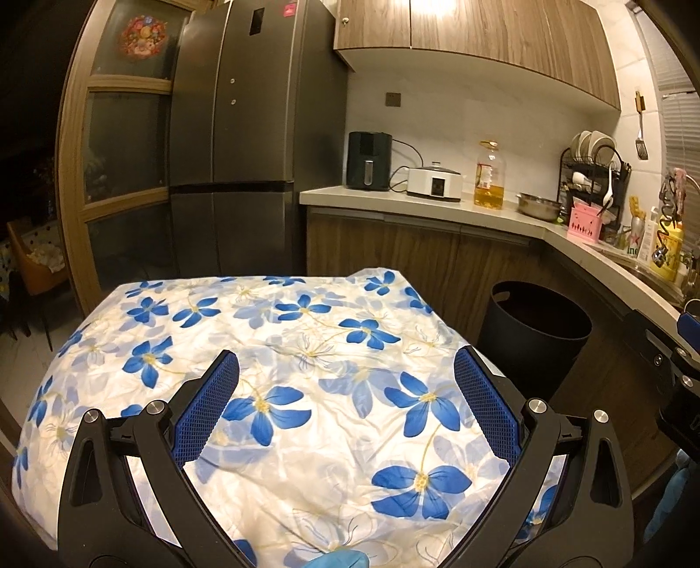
Which of these two is further from the camera: the spot at column 252, row 247, the spot at column 395, row 177?
spot at column 395, row 177

How far is the spot at column 505, row 442 from the tall fridge near column 236, row 152? Use cm. Just the number.
112.2

Could you estimate how far the tall fridge near column 236, row 152 is from the camera? Use cm. Just the number.
90.9

Tell me how far into the scene the spot at column 505, row 442 sits, measured from the camera. Use cm. Just the number.
6.1

Which of the spot at column 549, row 143 and the spot at column 225, row 483 is at the front, depth-wise?
spot at column 225, row 483

Between the spot at column 214, row 292 and the spot at column 379, row 79, what's closest to the camera?
spot at column 214, row 292

What is the distance between the spot at column 225, row 483 and the spot at column 252, row 247, measured point to point? Use cm. Just the number.
97.1

